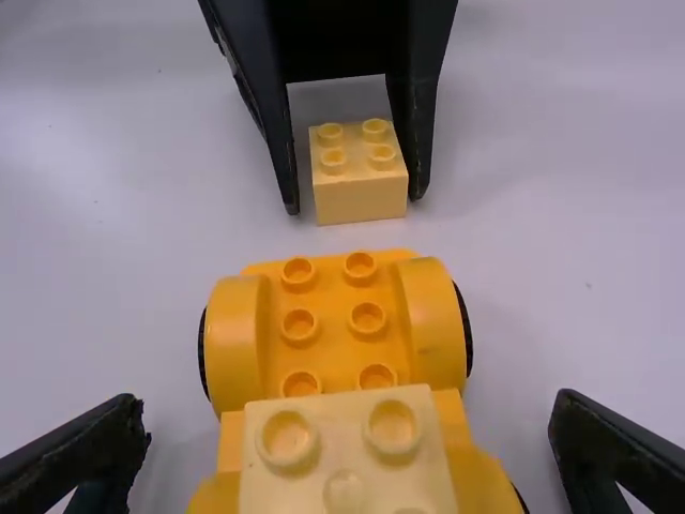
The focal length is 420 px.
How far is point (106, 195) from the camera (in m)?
0.175
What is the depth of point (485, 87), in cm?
21.2
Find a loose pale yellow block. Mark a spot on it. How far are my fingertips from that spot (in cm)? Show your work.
Where the fingertips would meet: at (346, 415), depth: about 9.5 cm
Loose pale yellow block: at (361, 199), depth: about 14.6 cm
Forward = object depth - fingertip depth = 14.6 - 9.5 = 5.1 cm
Right of the fingertips: about 0.5 cm
Down from the fingertips: about -5.6 cm
Total distance = sqrt(forward^2 + right^2 + down^2) = sqrt(5.1^2 + 0.5^2 + (-5.6)^2) = 7.6 cm
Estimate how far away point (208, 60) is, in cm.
25.4
